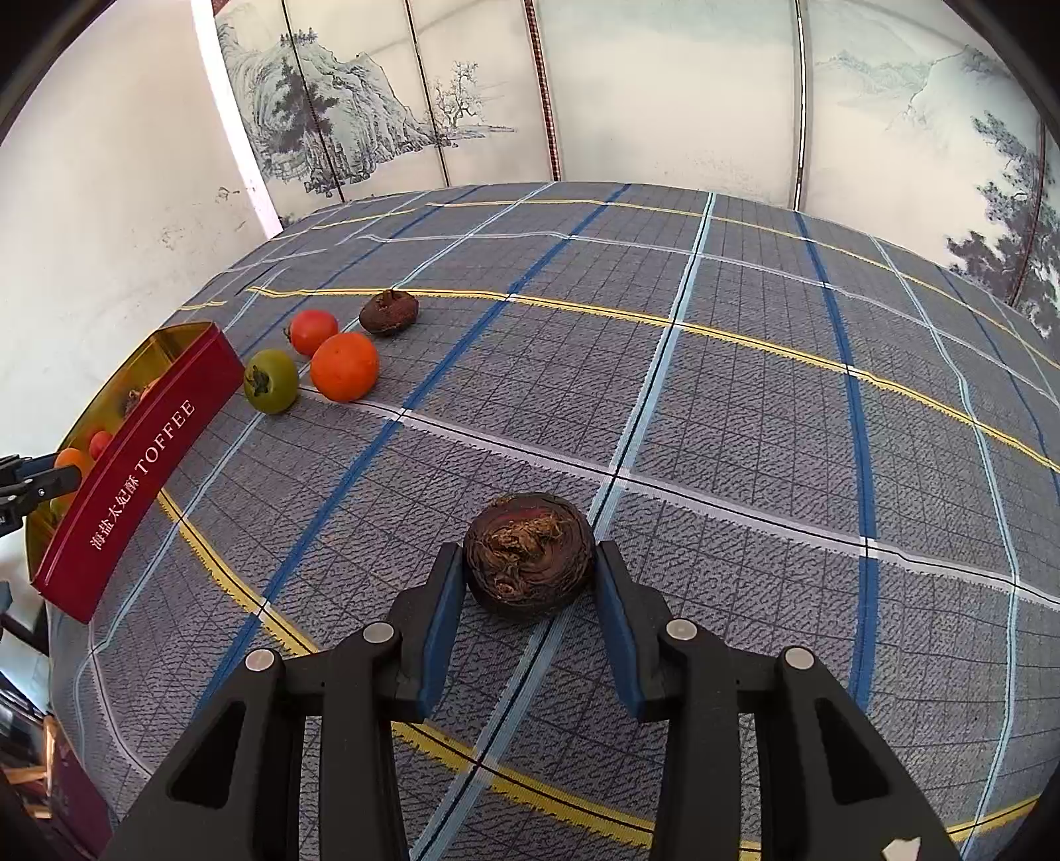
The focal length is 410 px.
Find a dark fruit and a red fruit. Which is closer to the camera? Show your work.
Dark fruit: pixel (528, 548), depth ≈ 10.5 cm
Red fruit: pixel (311, 327), depth ≈ 22.9 cm
Comparison: 10.5 < 22.9
Closer to the camera: dark fruit
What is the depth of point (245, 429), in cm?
20.9
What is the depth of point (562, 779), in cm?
8.7
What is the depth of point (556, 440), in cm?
16.6
